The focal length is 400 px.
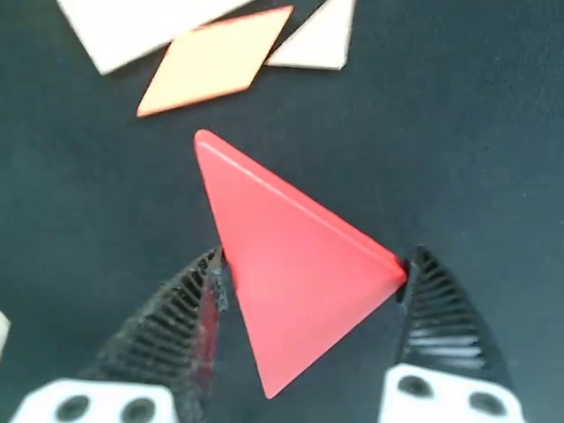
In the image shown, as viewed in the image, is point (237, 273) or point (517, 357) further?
point (517, 357)

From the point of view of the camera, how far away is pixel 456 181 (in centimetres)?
24.3

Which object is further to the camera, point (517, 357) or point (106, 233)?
point (517, 357)

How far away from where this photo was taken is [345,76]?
0.195m

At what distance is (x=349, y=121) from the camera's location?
0.671 ft

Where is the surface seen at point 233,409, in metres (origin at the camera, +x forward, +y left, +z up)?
(0.251, 0.027, -0.127)

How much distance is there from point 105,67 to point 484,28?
188 mm

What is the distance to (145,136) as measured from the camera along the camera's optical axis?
175 mm

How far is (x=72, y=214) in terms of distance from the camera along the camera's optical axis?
0.177 metres

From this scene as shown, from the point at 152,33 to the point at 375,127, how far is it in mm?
117

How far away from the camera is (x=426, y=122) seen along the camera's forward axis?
8.68 inches

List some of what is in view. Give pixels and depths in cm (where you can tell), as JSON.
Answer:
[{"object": "orange parallelogram", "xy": [216, 60], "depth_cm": 17.1}, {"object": "red triangle", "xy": [295, 256]}, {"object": "pale triangle", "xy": [317, 40], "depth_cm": 18.3}]

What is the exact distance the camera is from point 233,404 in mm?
250

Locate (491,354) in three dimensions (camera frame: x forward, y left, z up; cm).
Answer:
(8.5, -4.6, -3.2)

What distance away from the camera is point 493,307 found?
0.981ft

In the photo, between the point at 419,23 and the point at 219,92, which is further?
the point at 419,23

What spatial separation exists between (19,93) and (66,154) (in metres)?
0.028

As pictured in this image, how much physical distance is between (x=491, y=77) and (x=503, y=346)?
22.0 cm
